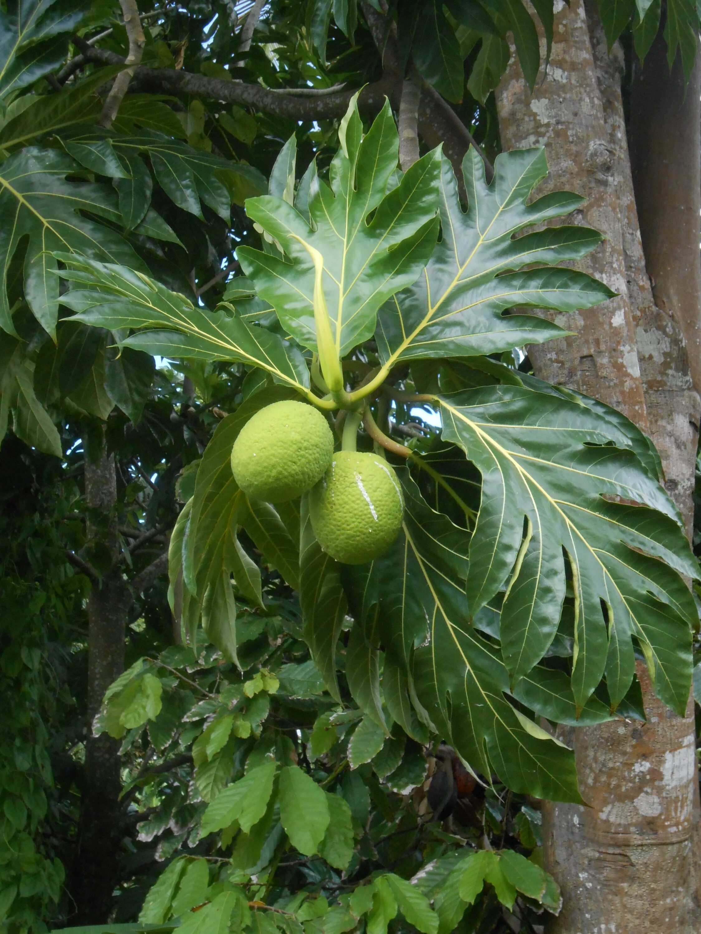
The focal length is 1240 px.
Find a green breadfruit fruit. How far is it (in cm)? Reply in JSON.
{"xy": [356, 507], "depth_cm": 139.7}
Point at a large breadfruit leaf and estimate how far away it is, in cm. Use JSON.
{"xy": [454, 653], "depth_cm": 162.3}
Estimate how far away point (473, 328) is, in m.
1.579
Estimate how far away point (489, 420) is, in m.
1.520
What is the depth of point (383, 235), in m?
1.510
